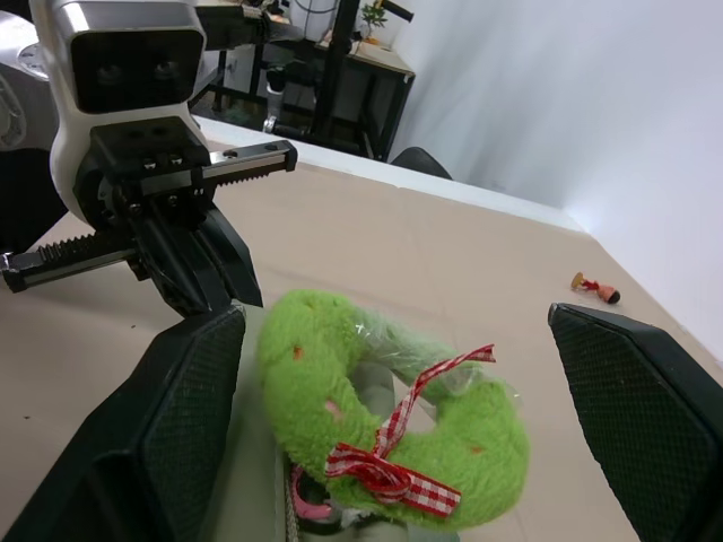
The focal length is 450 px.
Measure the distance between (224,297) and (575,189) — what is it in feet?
2.645

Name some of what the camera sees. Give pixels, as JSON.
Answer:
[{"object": "green plush keychain", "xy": [384, 411]}]

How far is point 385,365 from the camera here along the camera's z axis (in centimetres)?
13.4

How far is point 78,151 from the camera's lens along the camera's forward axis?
16.5cm

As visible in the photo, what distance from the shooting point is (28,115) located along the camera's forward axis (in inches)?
8.77

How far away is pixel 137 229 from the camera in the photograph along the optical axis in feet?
0.529

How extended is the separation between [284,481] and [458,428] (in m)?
0.047

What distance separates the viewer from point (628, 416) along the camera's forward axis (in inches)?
2.86

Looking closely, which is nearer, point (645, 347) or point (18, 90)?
point (645, 347)

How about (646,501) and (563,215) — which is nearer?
(646,501)

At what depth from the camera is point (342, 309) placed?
0.422ft

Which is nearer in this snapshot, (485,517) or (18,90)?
(485,517)

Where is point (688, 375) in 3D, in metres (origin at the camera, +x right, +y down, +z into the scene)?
(0.050, 0.016, 0.066)

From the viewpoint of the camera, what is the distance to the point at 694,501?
6.0 centimetres

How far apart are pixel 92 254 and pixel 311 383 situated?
112 mm

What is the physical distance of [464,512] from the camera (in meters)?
0.101

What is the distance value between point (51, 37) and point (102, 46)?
0.68 inches

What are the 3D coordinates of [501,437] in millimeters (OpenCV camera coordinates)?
(38, 43, 114)
